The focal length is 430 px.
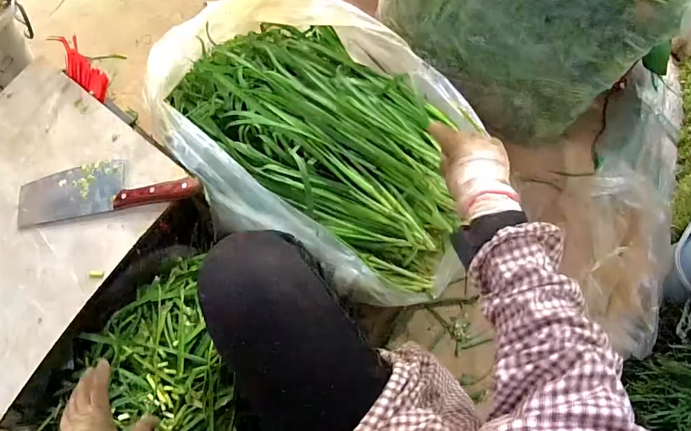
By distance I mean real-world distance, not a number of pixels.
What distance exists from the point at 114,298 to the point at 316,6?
1.948 ft

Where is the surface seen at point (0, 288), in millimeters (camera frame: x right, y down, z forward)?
(-488, 99, 453)

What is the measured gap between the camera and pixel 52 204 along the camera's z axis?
498 mm

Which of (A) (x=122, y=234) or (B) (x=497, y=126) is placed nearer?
(A) (x=122, y=234)

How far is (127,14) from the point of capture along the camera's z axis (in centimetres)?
101.7

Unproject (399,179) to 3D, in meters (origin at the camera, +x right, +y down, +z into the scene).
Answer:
(0.080, -0.053, 0.622)

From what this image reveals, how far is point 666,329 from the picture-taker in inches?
33.65

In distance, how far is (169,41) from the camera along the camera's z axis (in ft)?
1.832

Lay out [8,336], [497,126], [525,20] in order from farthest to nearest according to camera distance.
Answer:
[497,126] → [525,20] → [8,336]

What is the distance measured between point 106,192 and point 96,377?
0.253 metres

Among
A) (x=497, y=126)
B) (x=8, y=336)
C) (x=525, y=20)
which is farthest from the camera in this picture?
(x=497, y=126)

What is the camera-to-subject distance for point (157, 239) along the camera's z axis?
626mm

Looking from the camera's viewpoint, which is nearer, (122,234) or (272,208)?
(122,234)

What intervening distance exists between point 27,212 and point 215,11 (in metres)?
0.420

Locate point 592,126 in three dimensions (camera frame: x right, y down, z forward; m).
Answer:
(0.806, -0.295, 1.198)

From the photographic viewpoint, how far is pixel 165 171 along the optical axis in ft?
1.802

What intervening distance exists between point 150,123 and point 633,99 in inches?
64.55

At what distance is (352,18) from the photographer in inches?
27.21

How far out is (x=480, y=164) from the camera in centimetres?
48.7

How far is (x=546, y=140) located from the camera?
1.148m

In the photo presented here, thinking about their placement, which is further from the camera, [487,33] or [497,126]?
[497,126]

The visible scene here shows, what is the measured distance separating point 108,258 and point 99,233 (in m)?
0.038

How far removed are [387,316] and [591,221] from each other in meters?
0.638
